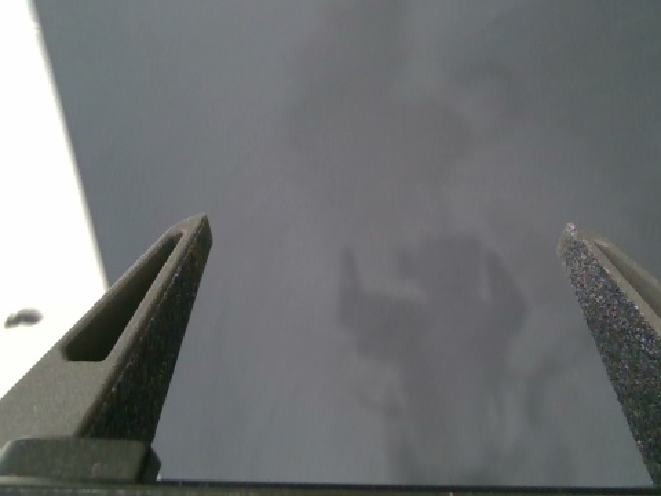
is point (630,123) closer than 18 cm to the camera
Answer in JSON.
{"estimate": false}

